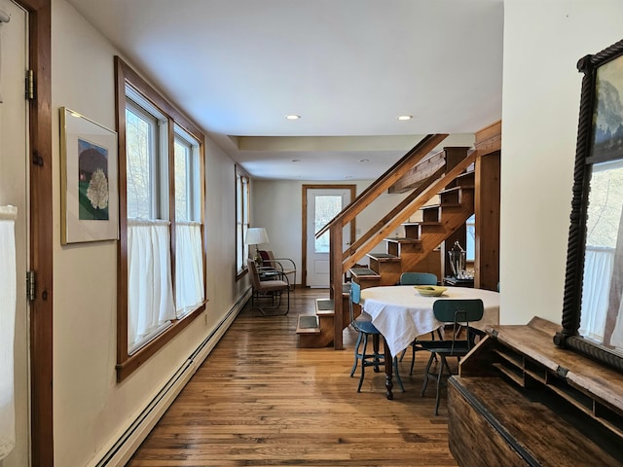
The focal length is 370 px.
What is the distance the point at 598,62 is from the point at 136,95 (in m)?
2.38

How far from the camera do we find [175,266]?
291 centimetres

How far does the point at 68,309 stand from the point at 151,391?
1.16 m

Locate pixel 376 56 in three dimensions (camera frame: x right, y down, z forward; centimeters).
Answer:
(36, -100, 206)

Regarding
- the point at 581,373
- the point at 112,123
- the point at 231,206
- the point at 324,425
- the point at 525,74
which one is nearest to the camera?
the point at 581,373

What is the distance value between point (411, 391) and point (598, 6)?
2720 millimetres

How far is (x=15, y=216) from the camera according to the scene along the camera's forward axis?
1.22m

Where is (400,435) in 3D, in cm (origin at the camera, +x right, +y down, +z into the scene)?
(57, 129, 233)

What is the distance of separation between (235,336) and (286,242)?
3.72 metres

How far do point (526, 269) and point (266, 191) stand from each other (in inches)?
272

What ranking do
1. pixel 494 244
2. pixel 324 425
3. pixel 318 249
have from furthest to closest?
1. pixel 318 249
2. pixel 494 244
3. pixel 324 425

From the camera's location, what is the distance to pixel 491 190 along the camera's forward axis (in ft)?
12.3

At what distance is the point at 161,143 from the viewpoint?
282 cm

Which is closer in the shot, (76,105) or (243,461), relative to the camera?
(76,105)

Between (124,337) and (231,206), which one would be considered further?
(231,206)

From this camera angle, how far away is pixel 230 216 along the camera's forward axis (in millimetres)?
5172

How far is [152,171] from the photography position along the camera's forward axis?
273 cm

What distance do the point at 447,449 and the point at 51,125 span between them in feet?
8.67

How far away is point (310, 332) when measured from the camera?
13.3 ft

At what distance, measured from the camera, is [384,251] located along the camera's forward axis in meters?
7.89

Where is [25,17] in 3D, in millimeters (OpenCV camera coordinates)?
(-1048, -791, 1340)

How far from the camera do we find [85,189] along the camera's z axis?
1.70m

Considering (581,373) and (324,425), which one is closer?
(581,373)
